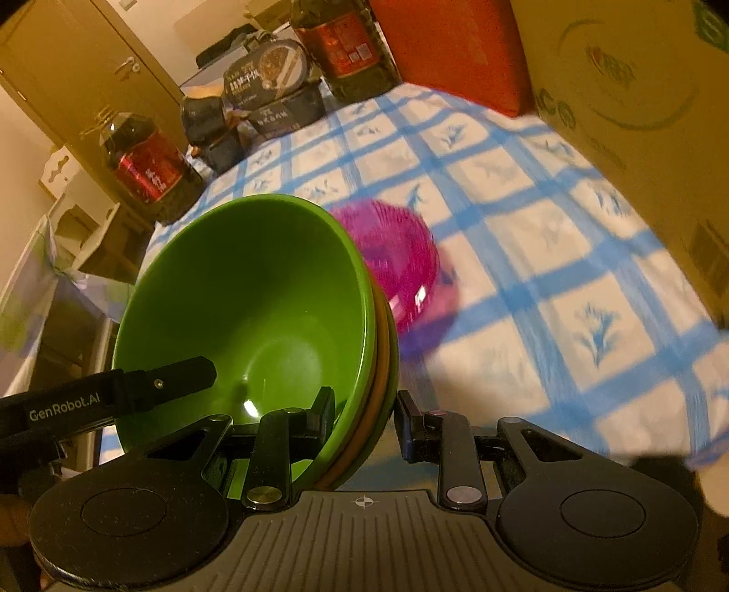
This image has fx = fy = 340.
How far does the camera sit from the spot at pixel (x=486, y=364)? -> 28.0 centimeters
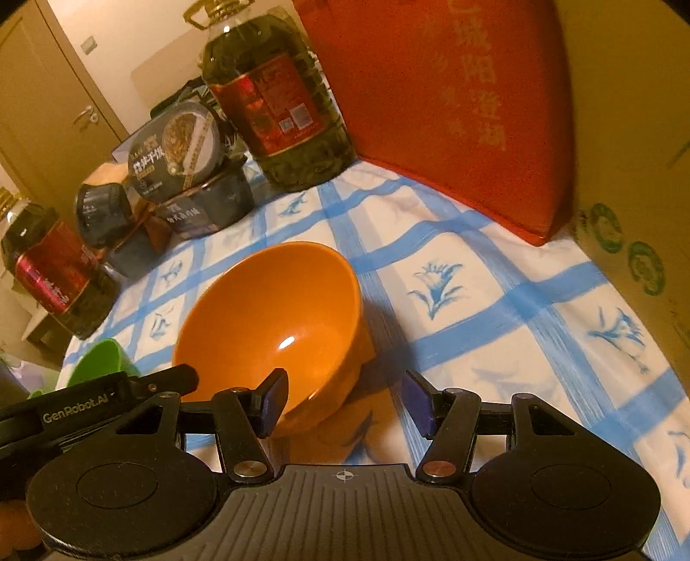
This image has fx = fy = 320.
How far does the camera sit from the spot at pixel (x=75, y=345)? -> 50.4 centimeters
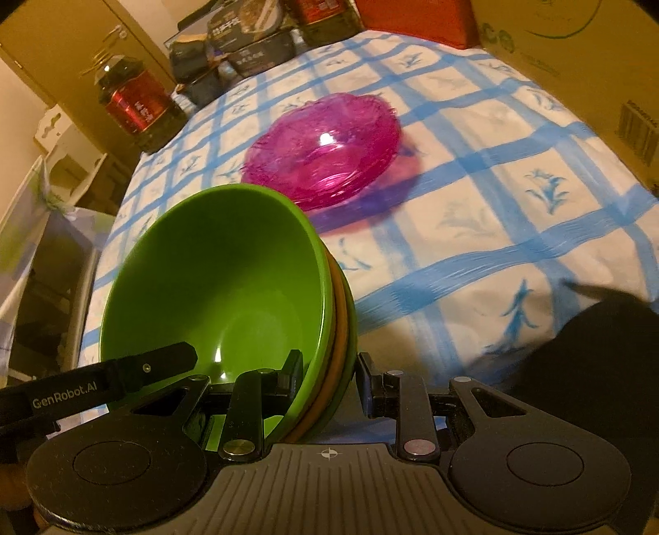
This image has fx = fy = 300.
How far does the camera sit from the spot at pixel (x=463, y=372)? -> 20.4 centimeters
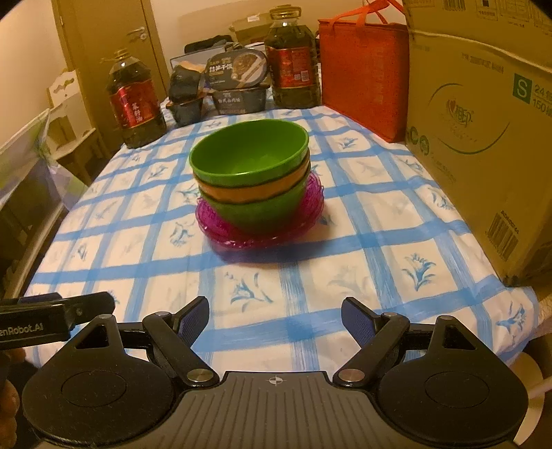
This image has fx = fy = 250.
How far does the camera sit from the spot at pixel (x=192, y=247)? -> 38.0 centimeters
